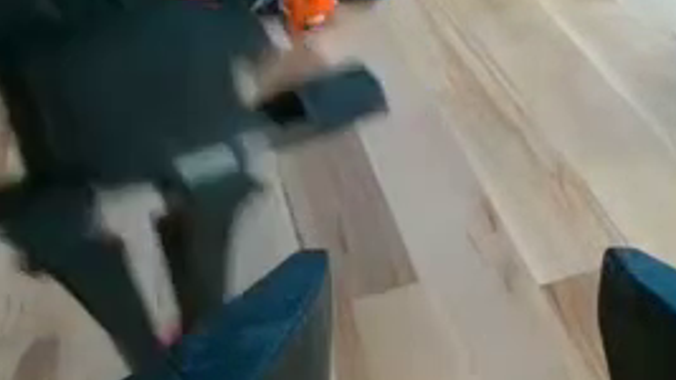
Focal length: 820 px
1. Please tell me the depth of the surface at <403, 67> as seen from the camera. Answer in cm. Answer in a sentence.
From the viewpoint of this photo, the surface at <403, 67> is 45.5 cm away.
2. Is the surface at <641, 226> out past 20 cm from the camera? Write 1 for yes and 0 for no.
1
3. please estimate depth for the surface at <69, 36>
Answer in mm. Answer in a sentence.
In this image, the depth of the surface at <69, 36> is roughly 216 mm.
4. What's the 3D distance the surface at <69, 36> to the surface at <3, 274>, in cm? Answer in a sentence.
Measured in 3D, the distance from the surface at <69, 36> to the surface at <3, 274> is 19.1 cm.
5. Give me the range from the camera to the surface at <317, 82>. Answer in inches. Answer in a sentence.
The distance from the camera to the surface at <317, 82> is 11.1 in.
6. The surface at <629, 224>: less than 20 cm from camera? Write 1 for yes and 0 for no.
0
